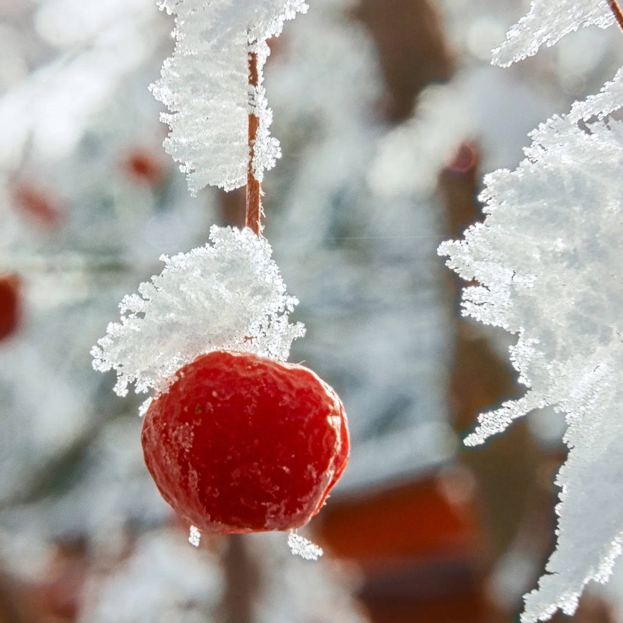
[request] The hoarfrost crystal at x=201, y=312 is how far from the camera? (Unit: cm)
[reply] 7.6 centimetres.
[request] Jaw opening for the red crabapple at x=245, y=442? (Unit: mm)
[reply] It measures about 11 millimetres.
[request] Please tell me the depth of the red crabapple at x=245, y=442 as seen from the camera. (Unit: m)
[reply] That's 0.076 metres.
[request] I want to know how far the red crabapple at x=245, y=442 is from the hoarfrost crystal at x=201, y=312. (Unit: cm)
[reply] Roughly 0.7 centimetres.
